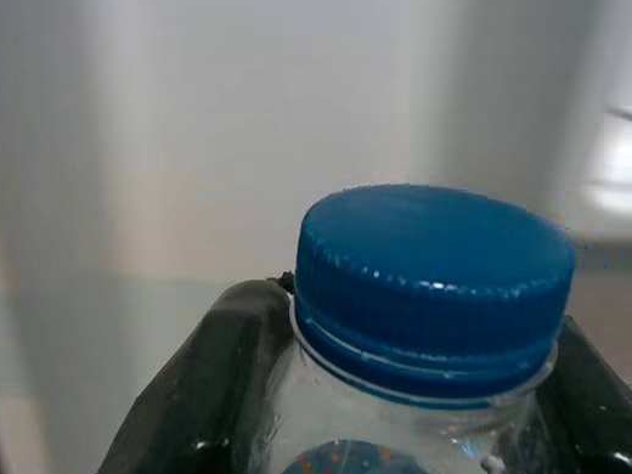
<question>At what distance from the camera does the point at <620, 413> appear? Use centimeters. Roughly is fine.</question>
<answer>6 centimeters</answer>
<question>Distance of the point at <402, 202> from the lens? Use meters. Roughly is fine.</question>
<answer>0.07 meters</answer>
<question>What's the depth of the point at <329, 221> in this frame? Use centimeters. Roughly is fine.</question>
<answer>7 centimeters</answer>
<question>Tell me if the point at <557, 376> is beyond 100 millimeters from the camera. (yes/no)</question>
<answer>No</answer>
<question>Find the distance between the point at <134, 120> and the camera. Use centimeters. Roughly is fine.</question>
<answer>16 centimeters</answer>
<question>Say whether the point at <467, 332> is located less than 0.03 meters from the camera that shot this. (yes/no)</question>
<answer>No</answer>
